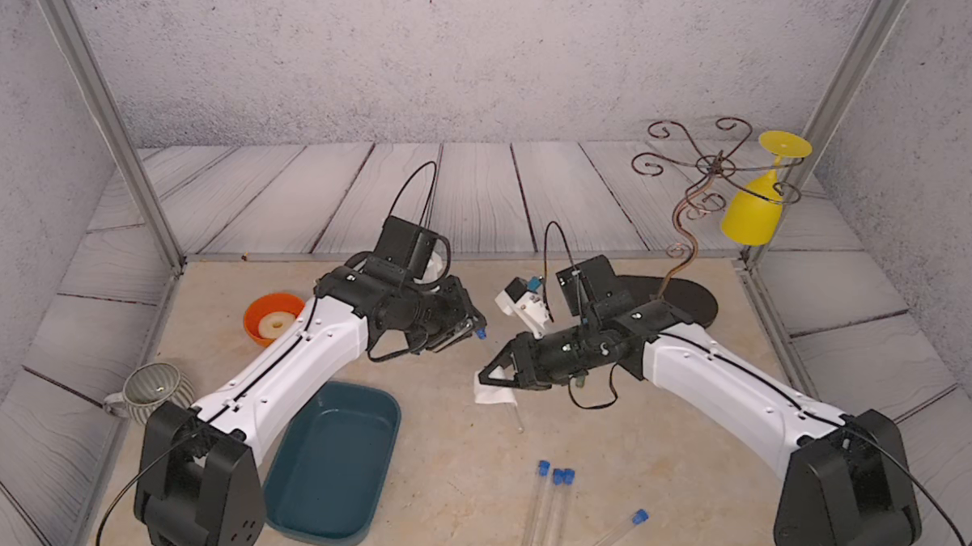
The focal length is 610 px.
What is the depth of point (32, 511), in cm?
83.4
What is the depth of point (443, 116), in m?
1.05
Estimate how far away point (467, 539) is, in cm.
87.4
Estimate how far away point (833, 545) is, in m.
0.46
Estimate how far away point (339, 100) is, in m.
1.02
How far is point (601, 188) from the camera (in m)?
1.16
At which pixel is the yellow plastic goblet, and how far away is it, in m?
(751, 215), 0.988 m
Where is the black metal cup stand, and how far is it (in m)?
(713, 172), 0.920 m
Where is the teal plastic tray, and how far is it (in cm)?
(328, 471), 94.0 cm
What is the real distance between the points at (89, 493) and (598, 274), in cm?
84.8
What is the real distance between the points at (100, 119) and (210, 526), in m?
0.80
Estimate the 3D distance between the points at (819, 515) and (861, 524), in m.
0.04
